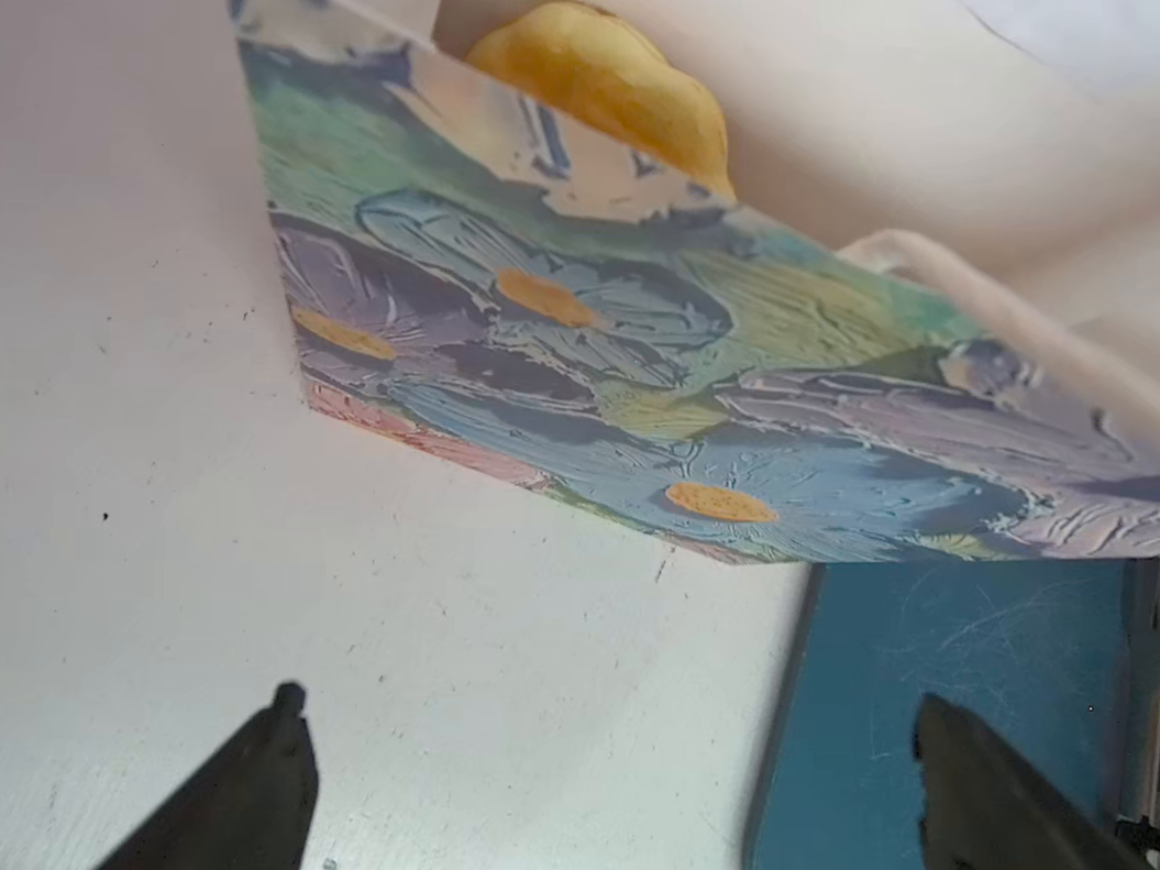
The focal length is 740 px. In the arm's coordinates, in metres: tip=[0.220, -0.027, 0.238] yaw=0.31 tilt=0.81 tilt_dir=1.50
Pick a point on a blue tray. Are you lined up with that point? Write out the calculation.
Blue tray: pixel (987, 634)
Going straight down, the gripper lands at: (399, 619)
Offset right in the picture ≈ 0.301 m
Offset up in the picture ≈ -0.014 m
Picture right, in the arm's axes = (cos(yaw), sin(yaw)) = (cos(0.31), sin(0.31)) = (0.952, 0.305)
Picture up, in the arm's axes = (-sin(yaw), cos(yaw)) = (-0.305, 0.952)
Move = offset right × picture right + offset up × picture up = 0.301 × (0.952, 0.305) + (-0.014) × (-0.305, 0.952) = (0.291, 0.078) m
Target = tip + move = (0.220, -0.027) + (0.291, 0.078) = (0.511, 0.051) m
Distance to move = √(0.291² + 0.078²) = 0.301 m
Lined up (within 0.02 m)? 0.301 ≥ 0.02, so no
